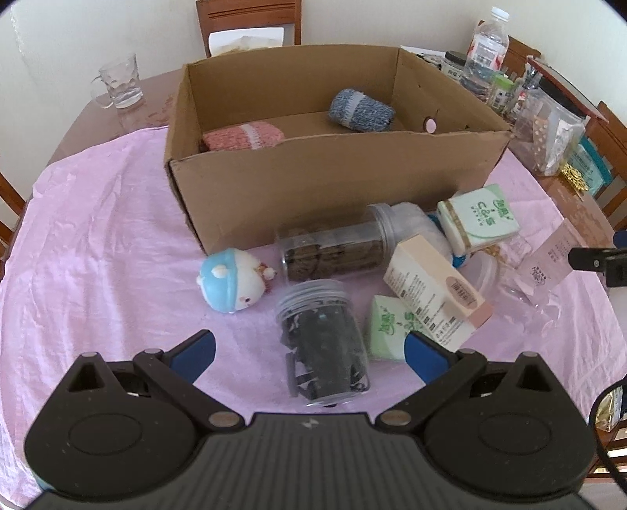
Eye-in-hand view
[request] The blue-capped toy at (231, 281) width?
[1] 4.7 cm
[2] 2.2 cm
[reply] 1
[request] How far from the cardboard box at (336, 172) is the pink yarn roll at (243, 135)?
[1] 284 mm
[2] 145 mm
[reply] 2
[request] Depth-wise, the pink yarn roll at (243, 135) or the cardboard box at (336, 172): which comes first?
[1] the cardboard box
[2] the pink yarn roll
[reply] 1
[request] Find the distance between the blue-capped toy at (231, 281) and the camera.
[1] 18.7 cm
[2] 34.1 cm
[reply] 1
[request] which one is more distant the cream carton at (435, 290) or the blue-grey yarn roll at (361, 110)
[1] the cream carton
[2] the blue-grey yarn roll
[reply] 2
